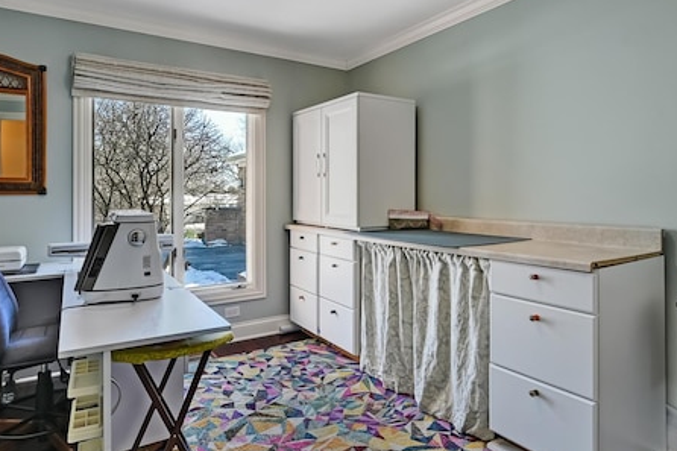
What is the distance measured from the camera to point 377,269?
312 cm

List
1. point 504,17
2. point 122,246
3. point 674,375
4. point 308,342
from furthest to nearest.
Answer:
point 308,342, point 504,17, point 674,375, point 122,246

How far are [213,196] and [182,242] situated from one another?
468 mm

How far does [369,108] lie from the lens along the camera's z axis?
3.40 m

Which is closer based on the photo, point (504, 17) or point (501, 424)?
point (501, 424)

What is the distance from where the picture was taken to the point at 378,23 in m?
3.53

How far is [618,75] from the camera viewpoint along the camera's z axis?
8.05ft

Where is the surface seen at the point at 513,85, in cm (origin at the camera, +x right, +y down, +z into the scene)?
(110, -88, 297)

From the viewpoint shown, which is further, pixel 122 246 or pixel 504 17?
pixel 504 17

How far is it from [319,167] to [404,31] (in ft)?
4.16

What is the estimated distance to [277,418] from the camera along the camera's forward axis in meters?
2.49

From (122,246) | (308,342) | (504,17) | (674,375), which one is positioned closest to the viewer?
(122,246)

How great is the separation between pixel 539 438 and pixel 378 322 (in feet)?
4.02

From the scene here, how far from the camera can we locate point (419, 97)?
12.0ft

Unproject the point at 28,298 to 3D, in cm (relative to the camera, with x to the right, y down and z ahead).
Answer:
(-208, 49, 289)

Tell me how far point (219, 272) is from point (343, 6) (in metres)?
2.32

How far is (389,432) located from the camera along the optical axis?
2.40 metres

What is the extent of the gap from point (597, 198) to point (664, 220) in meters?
0.33

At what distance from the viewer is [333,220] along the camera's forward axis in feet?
11.8

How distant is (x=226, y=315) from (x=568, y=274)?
2.77m

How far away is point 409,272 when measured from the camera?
2.92m

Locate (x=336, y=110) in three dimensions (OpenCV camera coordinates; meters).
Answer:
(-0.03, -0.90, 3.56)

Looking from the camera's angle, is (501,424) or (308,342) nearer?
(501,424)
